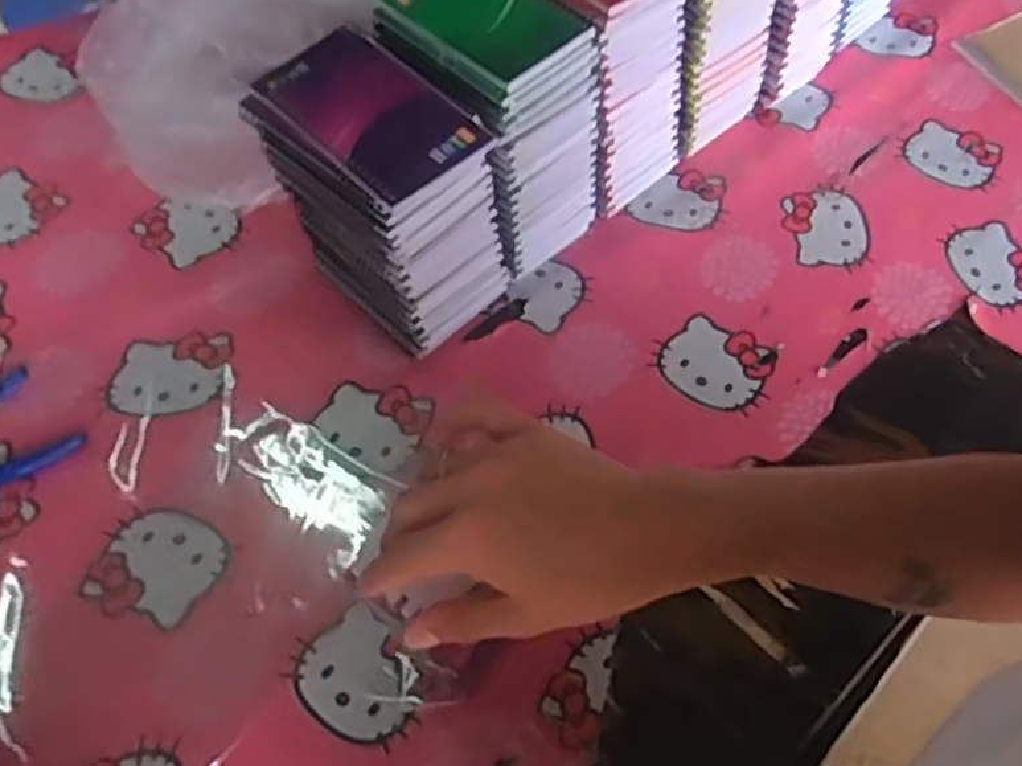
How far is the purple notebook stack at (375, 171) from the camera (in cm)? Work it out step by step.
Edges: (308, 48), (473, 318)
Actual size ≈ 22.5 cm
Size in pixels = √((473 − 308)² + (318 − 48)²) = 316 px
Focal length ≈ 900 px
Depth = focal length × actual size ÷ size in pixels = 900 × 22.5 ÷ 316 = 64.1 cm
